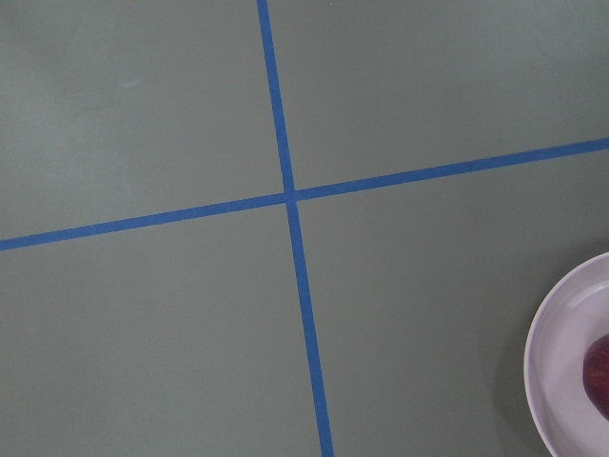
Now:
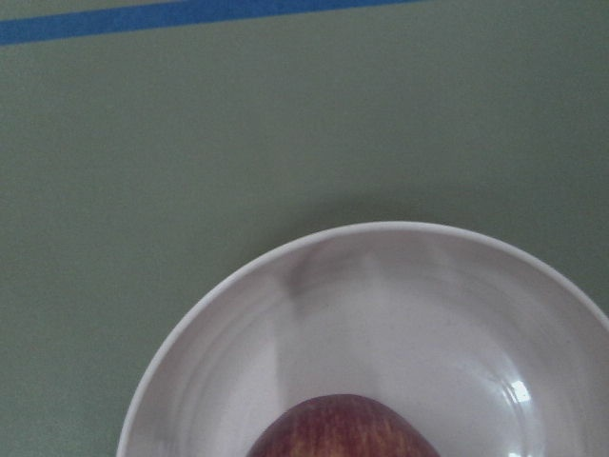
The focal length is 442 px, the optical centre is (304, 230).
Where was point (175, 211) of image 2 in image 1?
[514, 251]
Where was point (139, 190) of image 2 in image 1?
[495, 242]
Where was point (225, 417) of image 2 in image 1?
[557, 351]
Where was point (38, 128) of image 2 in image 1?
[444, 216]
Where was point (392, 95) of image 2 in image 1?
out of view
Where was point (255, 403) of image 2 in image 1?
[571, 343]
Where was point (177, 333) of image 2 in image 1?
[546, 301]
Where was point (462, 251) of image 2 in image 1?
out of view
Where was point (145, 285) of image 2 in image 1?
[503, 288]
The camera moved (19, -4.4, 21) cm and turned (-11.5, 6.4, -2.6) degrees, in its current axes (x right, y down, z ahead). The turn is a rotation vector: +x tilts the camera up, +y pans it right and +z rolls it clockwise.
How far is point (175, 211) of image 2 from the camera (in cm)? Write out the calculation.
Match in image 1: (514, 251)
Lens distortion: small
With the camera's turn undone = (514, 251) rotated by (11.5, -6.4, 2.6) degrees = (459, 171)
Disparity in x = 459 - 175 = 284 px
Pixels from centre = 459 - 304 = 155 px
Depth = (focal length * move right - pixels from centre * move ahead) / disparity = (442 * 19 - 155 * 21) / 284 = (8398 - 3255) / 284 = 5143 / 284 = 18.1 cm
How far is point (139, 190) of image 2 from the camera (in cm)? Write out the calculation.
Match in image 1: (495, 242)
Lens distortion: small
With the camera's turn undone = (495, 242) rotated by (11.5, -6.4, 2.6) degrees = (442, 161)
Disparity in x = 442 - 139 = 303 px
Pixels from centre = 442 - 304 = 138 px
Depth = (focal length * move right - pixels from centre * move ahead) / disparity = (442 * 19 - 138 * 21) / 303 = (8398 - 2898) / 303 = 5500 / 303 = 18.2 cm
